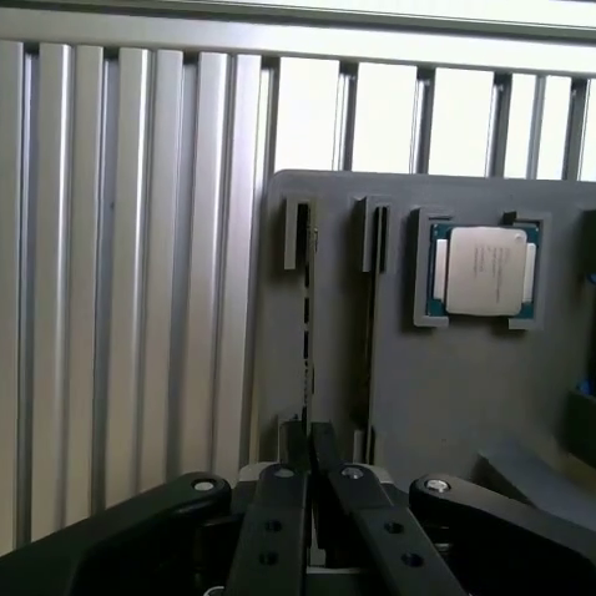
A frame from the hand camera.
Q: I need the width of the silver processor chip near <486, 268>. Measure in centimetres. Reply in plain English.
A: The silver processor chip near <486, 268> is roughly 3.8 cm across.
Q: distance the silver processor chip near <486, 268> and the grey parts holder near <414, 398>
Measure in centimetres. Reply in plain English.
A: The distance from the silver processor chip near <486, 268> to the grey parts holder near <414, 398> is 7.4 cm.
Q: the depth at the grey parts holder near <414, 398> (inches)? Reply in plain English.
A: Relative to the camera, the grey parts holder near <414, 398> sits at a depth of 10.0 in.
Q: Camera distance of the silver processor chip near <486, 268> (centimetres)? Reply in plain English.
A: Looking through the camera, the silver processor chip near <486, 268> is about 23.5 cm away.
